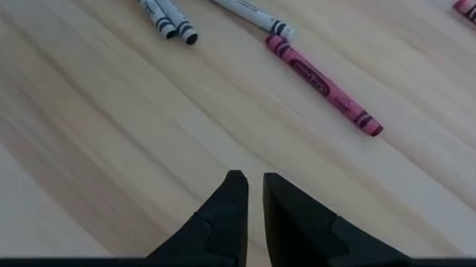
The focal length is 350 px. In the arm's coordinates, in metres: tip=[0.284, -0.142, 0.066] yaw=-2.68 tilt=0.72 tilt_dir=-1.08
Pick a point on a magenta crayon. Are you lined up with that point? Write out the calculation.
Magenta crayon: pixel (475, 9)
Going straight down, the gripper lands at: (249, 211)
Offset right in the image ≈ 0.139 m
Offset up in the image ≈ 0.120 m
Image right, in the arm's axes = (cos(yaw), sin(yaw)) = (cos(-2.68), sin(-2.68)) = (-0.895, -0.445)
Image up, in the arm's axes = (-sin(yaw), cos(yaw)) = (0.445, -0.895)
Move = offset right × image right + offset up × image up = 0.139 × (-0.895, -0.445) + 0.120 × (0.445, -0.895) = (-0.071, -0.169) m
New position = tip + move = (0.284, -0.142) + (-0.071, -0.169) = (0.213, -0.311) m
Distance to move = √((-0.071)² + (-0.169)²) = 0.183 m
Lined up (within 0.02 m)? 0.183 ≥ 0.02, so no
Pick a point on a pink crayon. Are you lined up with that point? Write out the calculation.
Pink crayon: pixel (279, 47)
Going straight down, the gripper lands at: (249, 211)
Offset right in the image ≈ 0.018 m
Offset up in the image ≈ 0.093 m
Image right, in the arm's axes = (cos(yaw), sin(yaw)) = (cos(-2.68), sin(-2.68)) = (-0.895, -0.445)
Image up, in the arm's axes = (-sin(yaw), cos(yaw)) = (0.445, -0.895)
Move = offset right × image right + offset up × image up = 0.018 × (-0.895, -0.445) + 0.093 × (0.445, -0.895) = (0.025, -0.091) m
New position = tip + move = (0.284, -0.142) + (0.025, -0.091) = (0.309, -0.233) m
Distance to move = √(0.025² + (-0.091)²) = 0.094 m
Lined up (within 0.02 m)? 0.094 ≥ 0.02, so no
